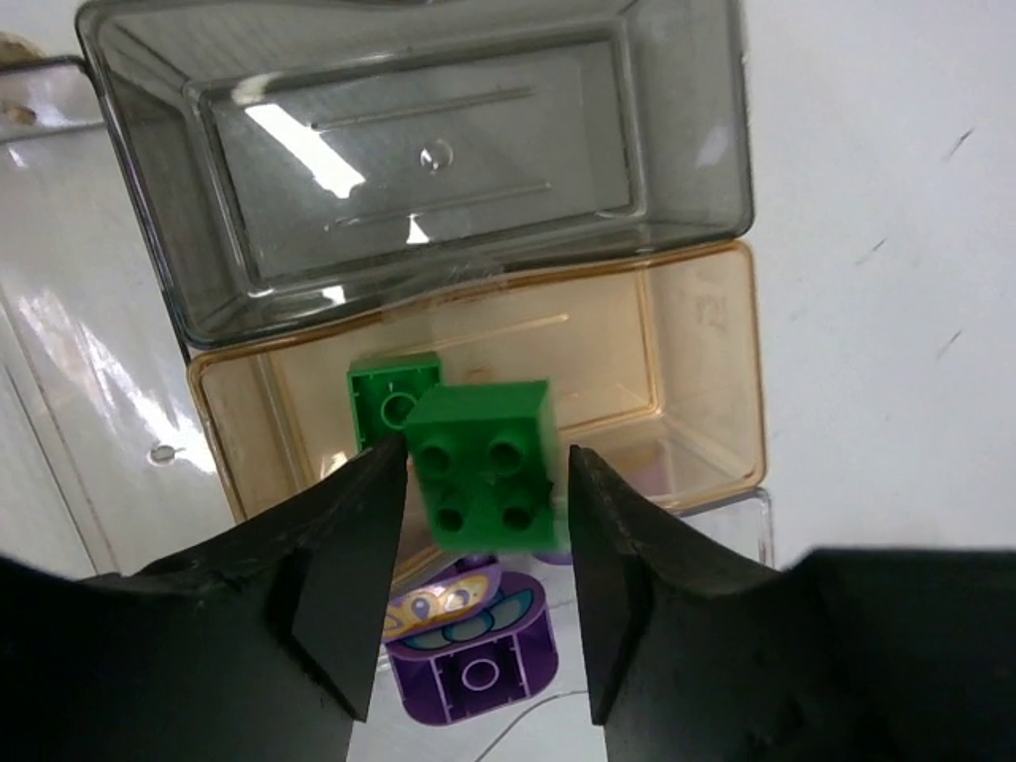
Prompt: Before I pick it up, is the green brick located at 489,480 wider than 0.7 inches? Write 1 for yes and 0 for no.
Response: 1

